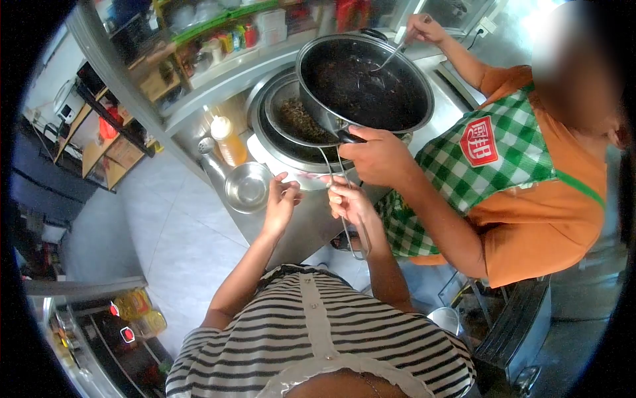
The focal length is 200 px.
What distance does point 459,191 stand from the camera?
0.350 meters

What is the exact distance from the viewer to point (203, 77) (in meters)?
1.049

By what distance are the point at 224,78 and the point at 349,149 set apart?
1.282ft

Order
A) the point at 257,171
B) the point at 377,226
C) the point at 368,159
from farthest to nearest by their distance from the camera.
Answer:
the point at 257,171 → the point at 377,226 → the point at 368,159

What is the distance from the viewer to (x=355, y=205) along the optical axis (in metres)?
0.408

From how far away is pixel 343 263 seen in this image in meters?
1.460

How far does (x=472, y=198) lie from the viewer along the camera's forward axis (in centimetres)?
31.6

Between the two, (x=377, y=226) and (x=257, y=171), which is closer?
(x=377, y=226)

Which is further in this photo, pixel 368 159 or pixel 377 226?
pixel 377 226

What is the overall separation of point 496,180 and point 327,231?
115.1 centimetres

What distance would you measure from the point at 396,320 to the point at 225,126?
1.831ft

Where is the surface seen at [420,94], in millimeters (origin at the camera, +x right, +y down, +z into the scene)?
(250, -265, 434)

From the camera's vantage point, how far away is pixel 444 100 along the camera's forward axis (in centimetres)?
92.1

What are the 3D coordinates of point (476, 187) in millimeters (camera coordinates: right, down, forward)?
(298, -20, 312)

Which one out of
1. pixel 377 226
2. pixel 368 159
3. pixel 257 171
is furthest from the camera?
pixel 257 171

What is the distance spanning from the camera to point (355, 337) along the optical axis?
0.662ft

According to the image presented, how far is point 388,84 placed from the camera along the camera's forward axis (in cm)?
46.6

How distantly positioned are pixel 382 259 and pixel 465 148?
301 mm

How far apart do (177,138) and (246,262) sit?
0.406 meters

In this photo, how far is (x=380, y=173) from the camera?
12.45 inches

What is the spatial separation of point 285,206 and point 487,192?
1.255 feet

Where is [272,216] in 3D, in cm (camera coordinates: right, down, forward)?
(-9.3, 3.4, 36.3)
